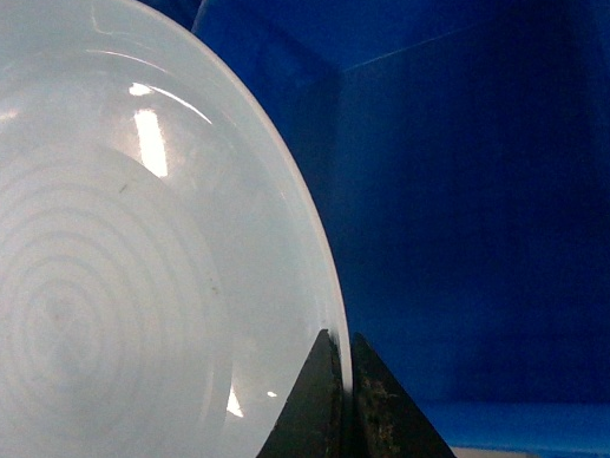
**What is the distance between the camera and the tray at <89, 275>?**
0.128 meters

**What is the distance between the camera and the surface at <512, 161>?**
0.415 meters

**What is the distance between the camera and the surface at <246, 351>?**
0.112 meters

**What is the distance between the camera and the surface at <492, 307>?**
0.368 meters

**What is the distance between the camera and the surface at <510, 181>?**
0.407 meters

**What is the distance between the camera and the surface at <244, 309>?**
0.112 meters

